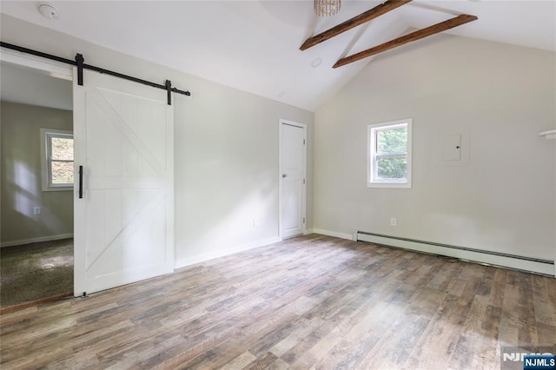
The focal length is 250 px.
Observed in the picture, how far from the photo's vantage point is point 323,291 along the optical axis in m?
2.58

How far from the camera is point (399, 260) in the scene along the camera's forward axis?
352 centimetres

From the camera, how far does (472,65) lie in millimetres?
3451

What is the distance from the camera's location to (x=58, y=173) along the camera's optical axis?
4.79 meters

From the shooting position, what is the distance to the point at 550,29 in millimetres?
2549

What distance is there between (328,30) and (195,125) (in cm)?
210

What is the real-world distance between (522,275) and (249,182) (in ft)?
12.3

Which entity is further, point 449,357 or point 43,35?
point 43,35

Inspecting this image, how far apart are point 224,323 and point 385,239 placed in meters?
3.21

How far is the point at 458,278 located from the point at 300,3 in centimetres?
365

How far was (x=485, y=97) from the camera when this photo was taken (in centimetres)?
338

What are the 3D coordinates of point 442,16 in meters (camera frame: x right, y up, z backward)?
(2.05, 2.09, -3.10)

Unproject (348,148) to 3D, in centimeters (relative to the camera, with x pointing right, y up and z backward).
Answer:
(135, 69, -473)

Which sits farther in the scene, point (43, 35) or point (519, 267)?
point (519, 267)

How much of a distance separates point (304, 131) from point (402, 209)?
2.33 metres

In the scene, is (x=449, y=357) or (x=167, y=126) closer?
(x=449, y=357)

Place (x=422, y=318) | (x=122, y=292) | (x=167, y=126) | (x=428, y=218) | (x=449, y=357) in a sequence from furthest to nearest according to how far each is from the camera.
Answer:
(x=428, y=218) → (x=167, y=126) → (x=122, y=292) → (x=422, y=318) → (x=449, y=357)

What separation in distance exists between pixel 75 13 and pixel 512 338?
4.41 m

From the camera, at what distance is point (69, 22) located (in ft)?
7.45

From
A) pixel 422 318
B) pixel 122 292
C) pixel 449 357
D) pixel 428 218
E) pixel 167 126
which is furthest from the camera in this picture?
pixel 428 218

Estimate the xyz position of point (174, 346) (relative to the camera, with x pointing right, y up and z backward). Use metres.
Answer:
(-0.72, -1.12, -1.74)

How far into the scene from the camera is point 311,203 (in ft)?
17.3

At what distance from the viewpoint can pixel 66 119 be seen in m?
4.86
